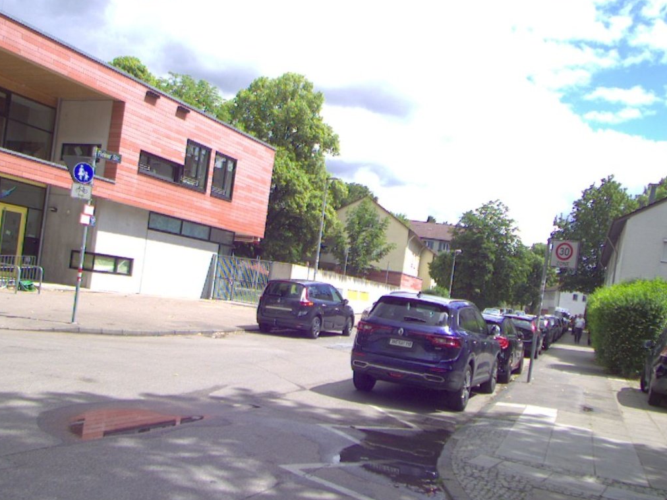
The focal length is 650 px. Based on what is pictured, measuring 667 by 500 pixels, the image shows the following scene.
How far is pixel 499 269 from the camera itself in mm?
68967

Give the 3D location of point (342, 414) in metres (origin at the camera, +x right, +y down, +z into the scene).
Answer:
(0.12, 2.08, 8.38)

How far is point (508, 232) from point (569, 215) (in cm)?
863

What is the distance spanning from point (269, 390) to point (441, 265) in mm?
64721

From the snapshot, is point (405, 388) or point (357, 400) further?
point (405, 388)

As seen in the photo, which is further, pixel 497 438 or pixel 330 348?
pixel 330 348

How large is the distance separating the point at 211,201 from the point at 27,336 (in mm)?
17372

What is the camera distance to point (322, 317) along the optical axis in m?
19.0

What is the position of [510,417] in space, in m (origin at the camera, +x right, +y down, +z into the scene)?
(2.63, 2.41, 9.57)

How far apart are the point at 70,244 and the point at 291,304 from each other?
10.8 meters

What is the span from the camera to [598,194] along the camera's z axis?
71.1 meters

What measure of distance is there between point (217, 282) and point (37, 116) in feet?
32.5

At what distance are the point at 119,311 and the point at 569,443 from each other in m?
12.9

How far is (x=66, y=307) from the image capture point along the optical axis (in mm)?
16682

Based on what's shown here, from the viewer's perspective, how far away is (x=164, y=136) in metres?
25.7

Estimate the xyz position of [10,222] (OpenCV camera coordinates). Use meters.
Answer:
(-12.85, -1.04, 25.82)

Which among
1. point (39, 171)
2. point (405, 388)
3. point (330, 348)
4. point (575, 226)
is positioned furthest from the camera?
point (575, 226)

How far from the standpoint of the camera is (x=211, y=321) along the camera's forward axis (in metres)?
18.8

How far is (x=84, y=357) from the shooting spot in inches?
393

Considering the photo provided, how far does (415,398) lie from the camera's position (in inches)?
419

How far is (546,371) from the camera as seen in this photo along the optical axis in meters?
18.1

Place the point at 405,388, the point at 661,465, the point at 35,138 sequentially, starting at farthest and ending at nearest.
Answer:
the point at 35,138
the point at 405,388
the point at 661,465

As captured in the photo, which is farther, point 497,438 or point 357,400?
point 357,400
